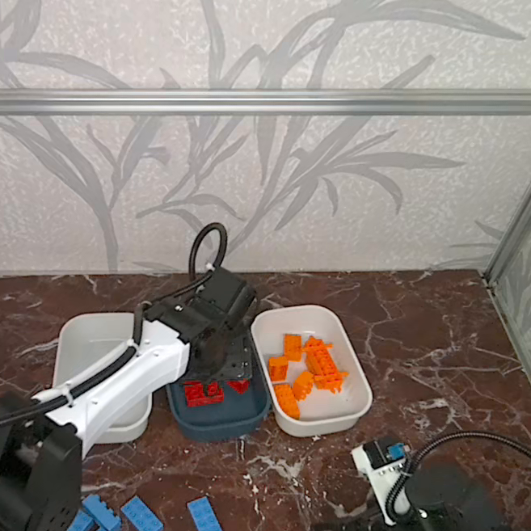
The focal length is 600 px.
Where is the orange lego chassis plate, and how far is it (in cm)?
(322, 364), 103.5 cm
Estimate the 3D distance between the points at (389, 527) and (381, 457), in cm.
7.8
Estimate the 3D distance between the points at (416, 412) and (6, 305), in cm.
79.8
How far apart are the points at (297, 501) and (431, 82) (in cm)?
70.5
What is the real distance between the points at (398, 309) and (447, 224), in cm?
19.9
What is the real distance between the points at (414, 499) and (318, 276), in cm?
73.2
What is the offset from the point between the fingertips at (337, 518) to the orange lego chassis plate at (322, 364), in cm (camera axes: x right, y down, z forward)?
4.5, -17.6, 28.4
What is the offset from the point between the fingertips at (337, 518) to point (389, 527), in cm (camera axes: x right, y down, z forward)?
3.4, -2.1, -9.6
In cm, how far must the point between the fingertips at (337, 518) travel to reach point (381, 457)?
13.9
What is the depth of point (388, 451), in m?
0.661
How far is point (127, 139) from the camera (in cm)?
103.6
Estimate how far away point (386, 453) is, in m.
0.660
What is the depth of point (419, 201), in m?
1.149
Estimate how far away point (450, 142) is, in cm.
105.0
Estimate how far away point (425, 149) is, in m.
1.056
